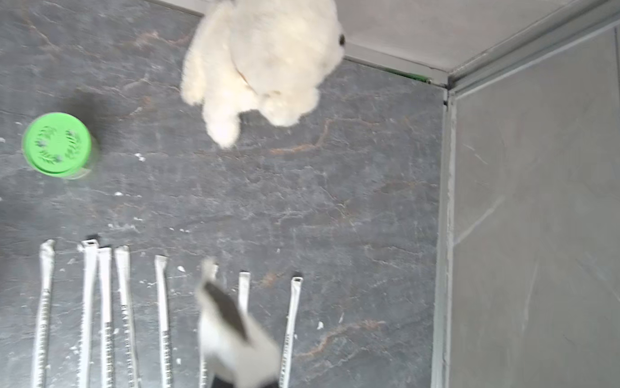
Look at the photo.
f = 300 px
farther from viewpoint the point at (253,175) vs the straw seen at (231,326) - The point at (253,175).
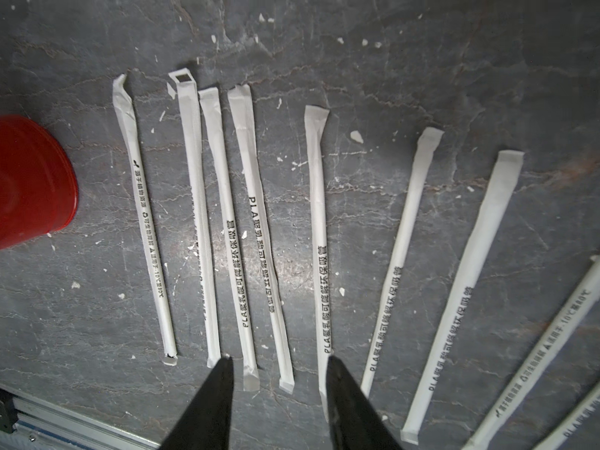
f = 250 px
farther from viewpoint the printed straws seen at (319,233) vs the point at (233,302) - The point at (233,302).
